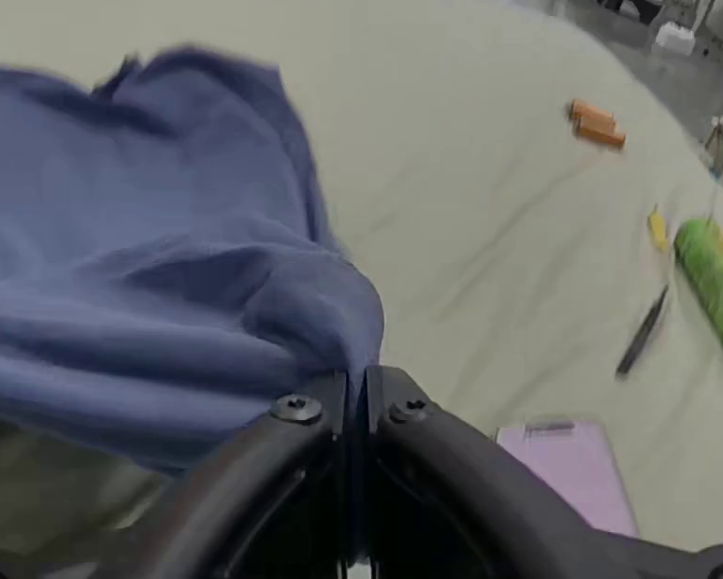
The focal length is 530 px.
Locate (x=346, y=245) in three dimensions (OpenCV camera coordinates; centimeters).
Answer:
(-1.1, -3.3, 40.2)

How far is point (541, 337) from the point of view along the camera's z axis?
381 mm

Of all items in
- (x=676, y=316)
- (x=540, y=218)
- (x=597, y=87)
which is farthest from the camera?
(x=597, y=87)

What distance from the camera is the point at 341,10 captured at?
763mm

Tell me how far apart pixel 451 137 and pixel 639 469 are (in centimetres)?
38.5

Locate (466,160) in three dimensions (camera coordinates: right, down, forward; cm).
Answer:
(10.8, -12.9, 52.5)

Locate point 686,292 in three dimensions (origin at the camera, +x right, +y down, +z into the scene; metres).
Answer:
(0.307, 0.019, 0.451)

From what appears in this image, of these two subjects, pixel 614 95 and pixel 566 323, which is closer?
pixel 566 323

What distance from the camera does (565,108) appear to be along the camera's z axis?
0.688 meters

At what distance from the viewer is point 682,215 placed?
551mm

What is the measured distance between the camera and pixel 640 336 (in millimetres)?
399

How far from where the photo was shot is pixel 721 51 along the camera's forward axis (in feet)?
13.934

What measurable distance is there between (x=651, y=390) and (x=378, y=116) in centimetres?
38.2

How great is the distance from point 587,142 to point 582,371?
38.2cm

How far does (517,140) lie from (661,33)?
417.1cm

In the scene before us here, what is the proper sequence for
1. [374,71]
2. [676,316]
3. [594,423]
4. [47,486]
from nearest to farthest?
[47,486], [594,423], [676,316], [374,71]

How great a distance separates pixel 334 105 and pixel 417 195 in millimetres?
160

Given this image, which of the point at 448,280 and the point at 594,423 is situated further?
the point at 448,280

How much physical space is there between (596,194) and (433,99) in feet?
0.736

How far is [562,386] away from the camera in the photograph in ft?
1.158

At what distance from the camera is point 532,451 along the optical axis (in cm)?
30.3

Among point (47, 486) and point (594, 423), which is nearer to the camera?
point (47, 486)

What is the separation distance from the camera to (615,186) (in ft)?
1.838
